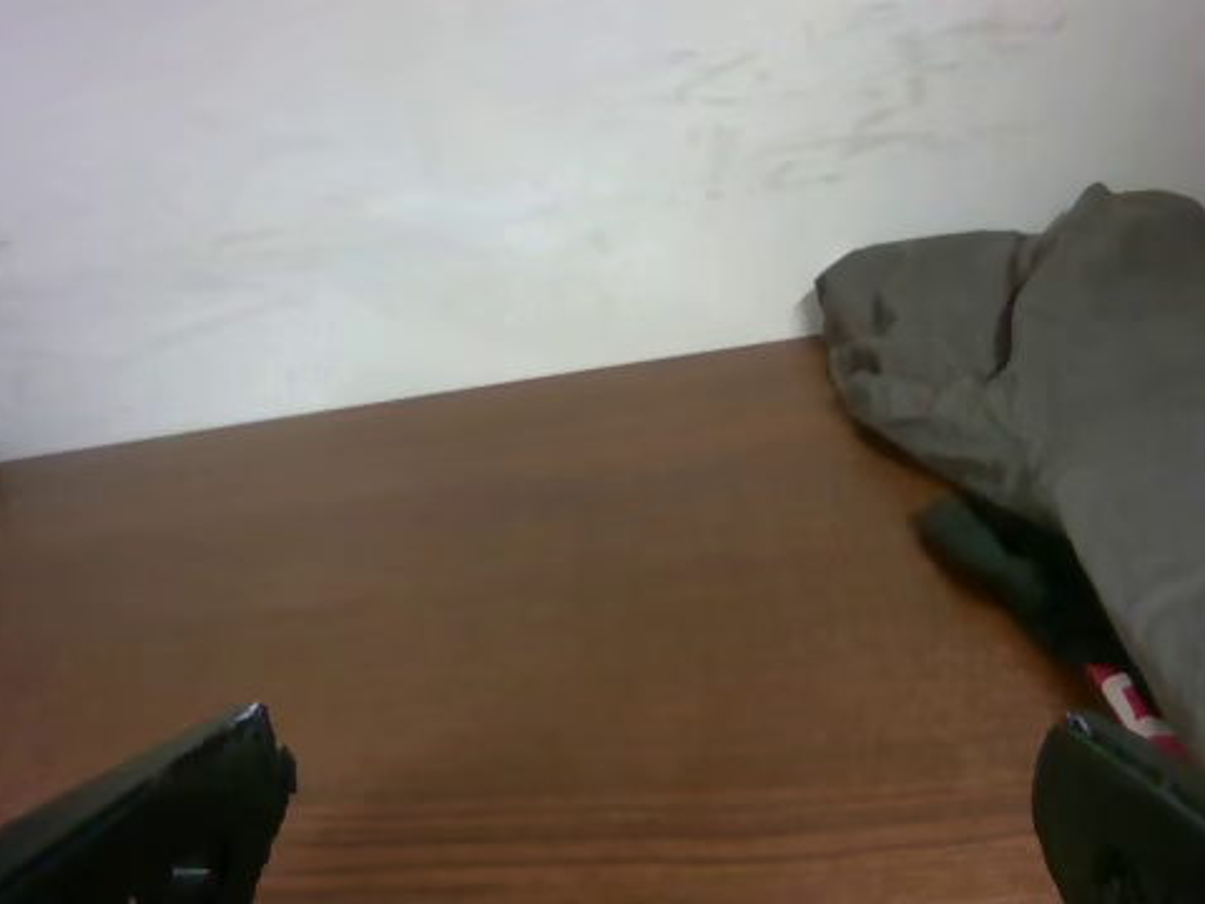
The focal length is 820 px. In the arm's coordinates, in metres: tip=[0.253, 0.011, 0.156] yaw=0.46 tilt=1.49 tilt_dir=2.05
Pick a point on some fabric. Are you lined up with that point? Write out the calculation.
Fabric: at (1186, 398)
Spot straight below the gripper: below the image
Offset right in the image ≈ 0.215 m
Offset up in the image ≈ 0.262 m
Image right, in the arm's axes = (cos(yaw), sin(yaw)) = (cos(0.46), sin(0.46)) = (0.896, 0.444)
Image up, in the arm's axes = (-sin(yaw), cos(yaw)) = (-0.444, 0.896)
Move = offset right × image right + offset up × image up = 0.215 × (0.896, 0.444) + 0.262 × (-0.444, 0.896) = (0.076, 0.330) m
Goal = tip + move = (0.253, 0.011) + (0.076, 0.330) = (0.329, 0.341) m
Length of the move = √(0.076² + 0.330²) = 0.339 m
Lined up (within 0.02 m)? 0.339 ≥ 0.02, so no
